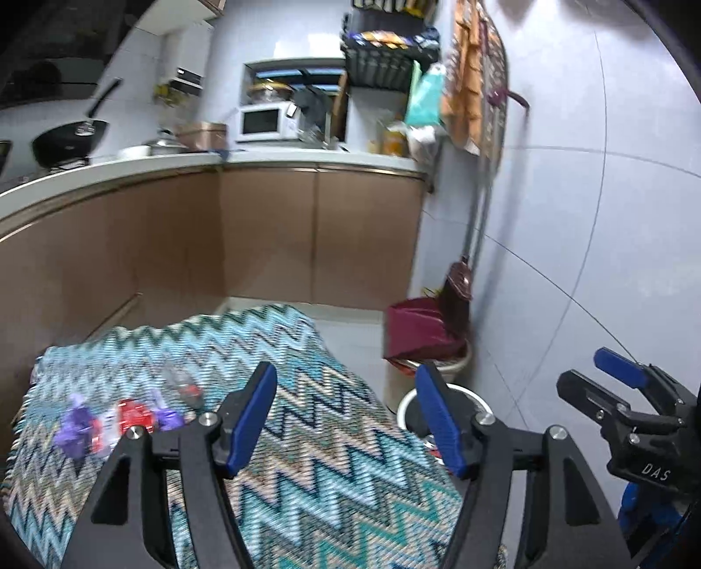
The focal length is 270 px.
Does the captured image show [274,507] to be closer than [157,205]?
Yes

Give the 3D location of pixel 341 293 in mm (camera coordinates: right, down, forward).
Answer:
(-27, -8, 1279)

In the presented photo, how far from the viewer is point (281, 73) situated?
1.389 meters

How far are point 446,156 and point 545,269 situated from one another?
0.546 meters

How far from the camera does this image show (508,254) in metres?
0.650

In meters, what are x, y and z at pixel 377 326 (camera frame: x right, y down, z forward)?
(0.154, 0.159, 1.348)

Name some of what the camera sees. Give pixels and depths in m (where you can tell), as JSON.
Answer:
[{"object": "crumpled clear wrapper", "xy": [184, 385]}, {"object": "red-and-purple wrapper", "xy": [127, 422]}, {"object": "zigzag-patterned cloth", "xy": [307, 437], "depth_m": 0.286}]

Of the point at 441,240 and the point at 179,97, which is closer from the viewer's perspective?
the point at 441,240

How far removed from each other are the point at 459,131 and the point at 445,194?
243 mm

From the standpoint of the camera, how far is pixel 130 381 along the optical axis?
30.1 centimetres

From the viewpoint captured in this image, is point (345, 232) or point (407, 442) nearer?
point (407, 442)

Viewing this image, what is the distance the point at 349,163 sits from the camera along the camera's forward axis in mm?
995

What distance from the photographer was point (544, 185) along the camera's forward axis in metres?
0.467

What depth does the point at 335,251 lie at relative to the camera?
1184mm

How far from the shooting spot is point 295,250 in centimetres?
118.6

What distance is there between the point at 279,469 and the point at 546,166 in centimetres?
76.2

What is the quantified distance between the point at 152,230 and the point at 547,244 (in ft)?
3.524

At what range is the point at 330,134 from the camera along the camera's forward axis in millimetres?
1306
